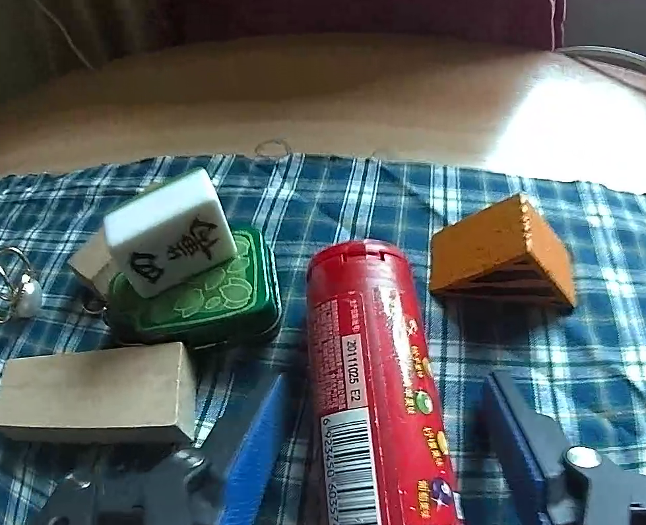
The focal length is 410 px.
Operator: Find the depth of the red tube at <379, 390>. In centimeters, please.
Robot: 10.0 cm
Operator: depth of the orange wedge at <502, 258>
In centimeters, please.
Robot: 13.0 cm
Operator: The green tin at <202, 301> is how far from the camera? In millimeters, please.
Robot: 135 mm
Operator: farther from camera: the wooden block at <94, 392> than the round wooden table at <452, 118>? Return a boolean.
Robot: false
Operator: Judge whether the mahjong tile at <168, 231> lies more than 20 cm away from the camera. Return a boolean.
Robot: false
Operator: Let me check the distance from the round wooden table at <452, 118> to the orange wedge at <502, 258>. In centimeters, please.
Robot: 13.4 cm
